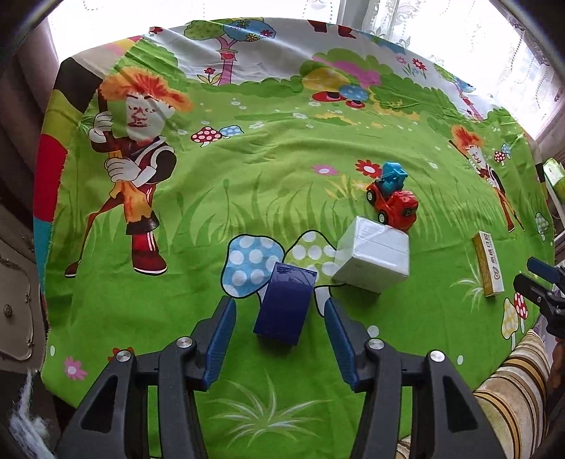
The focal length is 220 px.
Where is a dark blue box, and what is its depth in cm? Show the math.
Position in the image: (285, 305)
Opposite edges: (273, 340), (297, 267)
Size in pixels = √((297 - 273)² + (340 - 267)²) = 77 px
Actual size ≈ 4.8 cm
Depth = focal length · actual size / size in pixels = 220 · 4.8 / 77 = 13.7 cm
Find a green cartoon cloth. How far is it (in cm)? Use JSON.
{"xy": [247, 198], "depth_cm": 18.7}
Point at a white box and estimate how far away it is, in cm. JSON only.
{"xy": [373, 258], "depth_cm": 12.5}
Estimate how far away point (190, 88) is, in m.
0.229
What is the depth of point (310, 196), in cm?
19.2
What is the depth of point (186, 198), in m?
0.177
